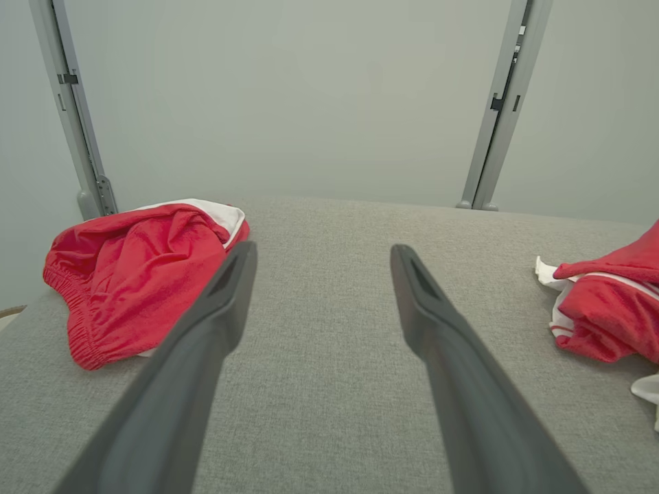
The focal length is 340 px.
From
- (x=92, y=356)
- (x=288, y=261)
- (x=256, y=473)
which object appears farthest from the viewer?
(x=288, y=261)

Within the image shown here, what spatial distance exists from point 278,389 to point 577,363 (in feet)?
0.751

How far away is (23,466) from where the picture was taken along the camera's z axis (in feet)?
0.592

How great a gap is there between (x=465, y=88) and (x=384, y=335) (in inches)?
26.66

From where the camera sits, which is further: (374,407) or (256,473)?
(374,407)

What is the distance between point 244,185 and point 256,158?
82 millimetres

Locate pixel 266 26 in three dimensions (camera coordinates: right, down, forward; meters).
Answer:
(-0.135, -0.472, 0.687)

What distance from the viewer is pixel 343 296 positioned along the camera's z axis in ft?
1.014

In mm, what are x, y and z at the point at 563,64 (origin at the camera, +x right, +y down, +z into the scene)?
(494, -386, 702)

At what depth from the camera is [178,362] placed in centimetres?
6.5

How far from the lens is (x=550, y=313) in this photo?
0.308 m

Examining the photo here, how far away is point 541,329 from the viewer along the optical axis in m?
0.291

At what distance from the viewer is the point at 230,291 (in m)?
0.083

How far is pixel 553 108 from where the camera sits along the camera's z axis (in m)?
0.748

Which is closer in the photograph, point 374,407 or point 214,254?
point 374,407

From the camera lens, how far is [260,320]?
0.914 feet

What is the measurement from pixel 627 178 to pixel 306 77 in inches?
31.75

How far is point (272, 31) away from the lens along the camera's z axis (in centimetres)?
69.1

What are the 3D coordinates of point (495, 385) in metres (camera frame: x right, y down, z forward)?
(0.030, 0.025, 0.063)

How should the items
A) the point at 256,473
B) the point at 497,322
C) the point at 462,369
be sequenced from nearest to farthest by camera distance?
the point at 462,369 < the point at 256,473 < the point at 497,322

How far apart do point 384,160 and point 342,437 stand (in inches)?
28.09

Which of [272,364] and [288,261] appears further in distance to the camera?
[288,261]

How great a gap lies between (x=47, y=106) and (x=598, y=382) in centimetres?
94.1
